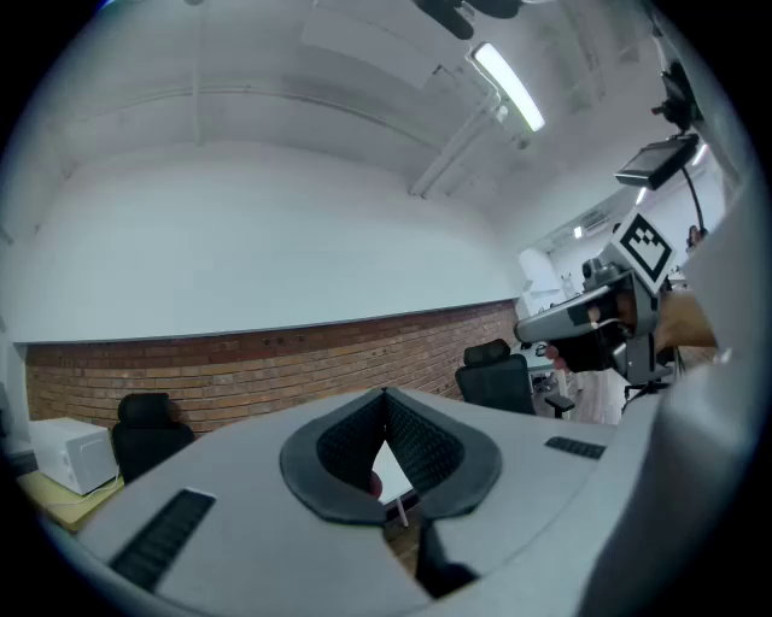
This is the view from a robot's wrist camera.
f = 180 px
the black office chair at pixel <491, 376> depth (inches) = 43.5
